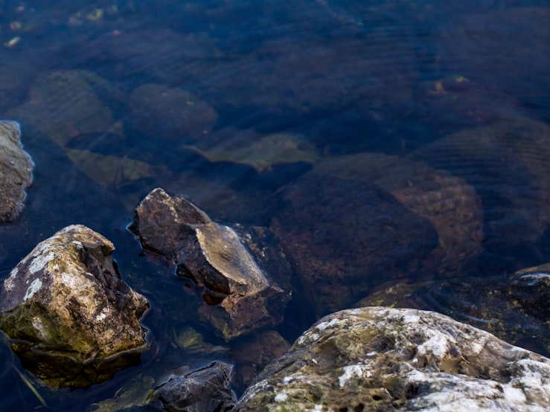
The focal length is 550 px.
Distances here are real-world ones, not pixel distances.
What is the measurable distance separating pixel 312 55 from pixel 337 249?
12.7ft

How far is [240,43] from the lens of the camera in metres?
8.66

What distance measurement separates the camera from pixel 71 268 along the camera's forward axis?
4036 mm

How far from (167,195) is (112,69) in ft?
12.8

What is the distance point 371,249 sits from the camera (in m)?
5.40

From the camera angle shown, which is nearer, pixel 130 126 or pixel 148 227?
pixel 148 227

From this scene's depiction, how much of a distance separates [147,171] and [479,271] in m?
3.85

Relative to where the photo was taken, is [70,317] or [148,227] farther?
[148,227]

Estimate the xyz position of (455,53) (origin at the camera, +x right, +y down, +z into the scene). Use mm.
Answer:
(2681, -2267, 8023)

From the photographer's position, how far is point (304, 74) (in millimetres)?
7856

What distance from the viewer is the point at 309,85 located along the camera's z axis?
7.68 metres

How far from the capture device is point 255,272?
5055 millimetres

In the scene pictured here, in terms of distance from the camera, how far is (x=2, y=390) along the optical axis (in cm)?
402

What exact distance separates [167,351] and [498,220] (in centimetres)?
353

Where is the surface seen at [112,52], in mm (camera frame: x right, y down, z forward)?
(-2516, -2388, 8669)

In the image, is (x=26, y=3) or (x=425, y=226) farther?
(x=26, y=3)

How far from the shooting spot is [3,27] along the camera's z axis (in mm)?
9564

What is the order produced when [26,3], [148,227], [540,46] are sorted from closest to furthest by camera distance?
[148,227] < [540,46] < [26,3]

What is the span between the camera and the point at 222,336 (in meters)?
4.70

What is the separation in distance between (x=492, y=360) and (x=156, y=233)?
324 centimetres

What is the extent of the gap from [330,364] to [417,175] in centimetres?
366

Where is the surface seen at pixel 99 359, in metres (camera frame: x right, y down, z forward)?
(-1.31, 1.15, 4.16)

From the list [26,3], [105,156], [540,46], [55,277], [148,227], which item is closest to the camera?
[55,277]
